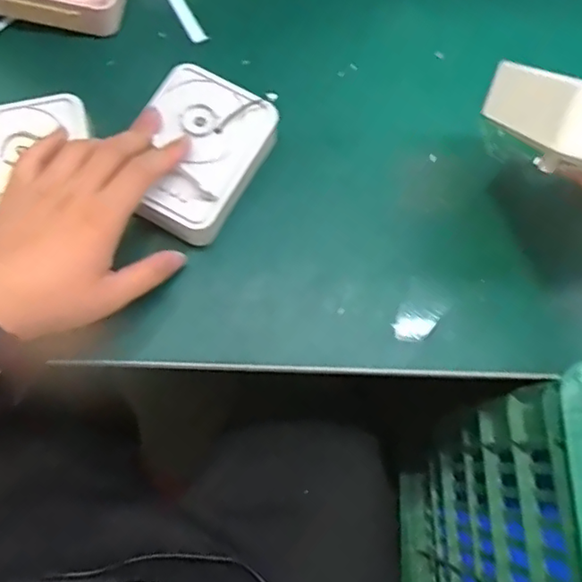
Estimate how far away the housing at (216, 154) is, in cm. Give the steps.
Opposite edges: (234, 83), (154, 224)
Actual size ≈ 13.2 cm
Size in pixels = √((234 − 154)² + (224 − 83)²) = 162 px
Focal length ≈ 580 px
Distance from the camera = focal length × actual size ÷ size in pixels = 580 × 13.2 ÷ 162 = 47.3 cm
